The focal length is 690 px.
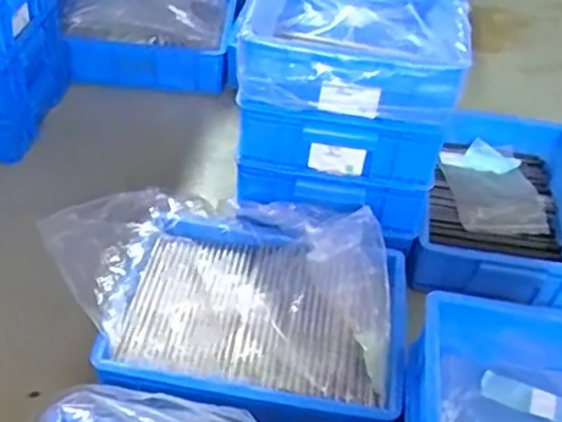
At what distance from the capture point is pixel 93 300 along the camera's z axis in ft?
3.161

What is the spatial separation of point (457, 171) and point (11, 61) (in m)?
0.901

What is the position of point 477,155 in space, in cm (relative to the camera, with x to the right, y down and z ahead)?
(42.5, -11.8, 151.6)

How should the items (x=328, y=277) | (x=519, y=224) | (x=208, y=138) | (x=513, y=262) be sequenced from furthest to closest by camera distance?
(x=208, y=138), (x=519, y=224), (x=513, y=262), (x=328, y=277)

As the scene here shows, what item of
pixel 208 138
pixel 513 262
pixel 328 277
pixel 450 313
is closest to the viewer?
pixel 450 313

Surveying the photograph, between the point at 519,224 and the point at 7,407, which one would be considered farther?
the point at 519,224

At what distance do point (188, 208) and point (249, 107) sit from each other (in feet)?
0.786

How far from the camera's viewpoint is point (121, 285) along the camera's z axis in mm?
1002

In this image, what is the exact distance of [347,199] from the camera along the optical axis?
3.606 feet

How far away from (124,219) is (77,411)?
1.249ft

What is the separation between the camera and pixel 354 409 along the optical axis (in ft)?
2.907

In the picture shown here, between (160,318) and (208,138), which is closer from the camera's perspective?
(160,318)

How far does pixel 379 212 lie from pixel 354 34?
32.2 cm

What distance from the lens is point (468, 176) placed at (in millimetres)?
1428

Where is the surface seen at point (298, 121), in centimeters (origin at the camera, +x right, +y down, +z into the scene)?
(2.6, -13.3, 103.6)

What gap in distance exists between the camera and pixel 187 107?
1643 mm

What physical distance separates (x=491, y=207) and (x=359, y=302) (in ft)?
1.522

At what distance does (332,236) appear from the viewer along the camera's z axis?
1077mm

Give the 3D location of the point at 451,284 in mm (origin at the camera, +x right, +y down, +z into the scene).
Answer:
(296, 128, 1204)

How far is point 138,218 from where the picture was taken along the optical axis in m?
1.125

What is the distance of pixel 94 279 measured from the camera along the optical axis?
3.297 ft

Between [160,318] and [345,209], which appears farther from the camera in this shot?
[345,209]

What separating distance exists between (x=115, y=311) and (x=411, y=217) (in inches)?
19.49
